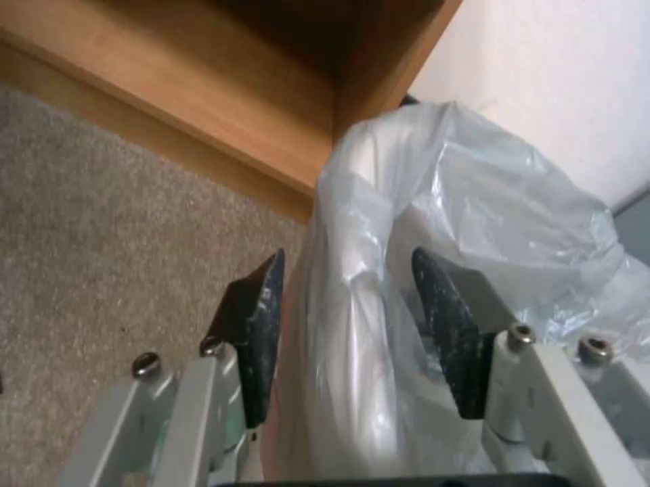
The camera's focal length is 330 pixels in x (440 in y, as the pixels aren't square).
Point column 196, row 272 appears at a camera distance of 384 mm.
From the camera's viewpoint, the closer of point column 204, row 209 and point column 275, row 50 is point column 204, row 209.
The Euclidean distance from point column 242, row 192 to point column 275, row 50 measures 188 mm.
